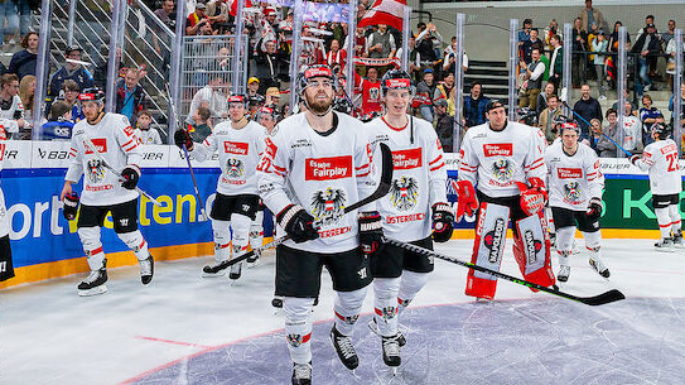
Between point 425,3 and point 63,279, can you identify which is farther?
point 425,3

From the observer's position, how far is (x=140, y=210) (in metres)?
7.82

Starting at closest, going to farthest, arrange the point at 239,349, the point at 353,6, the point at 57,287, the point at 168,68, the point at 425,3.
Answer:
the point at 239,349 → the point at 57,287 → the point at 168,68 → the point at 353,6 → the point at 425,3

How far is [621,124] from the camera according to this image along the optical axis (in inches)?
446

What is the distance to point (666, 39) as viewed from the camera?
13.6 metres

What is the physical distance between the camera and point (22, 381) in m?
4.00

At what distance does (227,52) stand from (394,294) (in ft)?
18.7

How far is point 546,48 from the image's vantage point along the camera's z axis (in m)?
12.8

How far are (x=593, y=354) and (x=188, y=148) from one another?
408cm

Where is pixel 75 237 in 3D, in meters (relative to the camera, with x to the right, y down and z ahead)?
(-2.65, 0.45, 7.12)

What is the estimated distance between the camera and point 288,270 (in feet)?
12.1

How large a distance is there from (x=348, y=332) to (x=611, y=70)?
10.5 metres

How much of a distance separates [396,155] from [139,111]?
4.65 m

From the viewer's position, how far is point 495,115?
6117mm

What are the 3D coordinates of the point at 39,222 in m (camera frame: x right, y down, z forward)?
(-2.83, 0.28, 6.71)

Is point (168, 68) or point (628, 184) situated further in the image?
point (628, 184)

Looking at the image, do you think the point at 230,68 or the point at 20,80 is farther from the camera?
the point at 230,68

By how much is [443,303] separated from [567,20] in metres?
13.3

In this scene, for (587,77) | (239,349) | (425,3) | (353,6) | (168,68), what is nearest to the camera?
(239,349)

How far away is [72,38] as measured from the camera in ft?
25.7

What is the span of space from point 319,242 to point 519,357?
175cm

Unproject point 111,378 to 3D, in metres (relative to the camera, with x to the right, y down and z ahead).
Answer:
(-1.31, 1.05, 4.07)

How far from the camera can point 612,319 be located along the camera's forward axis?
225 inches
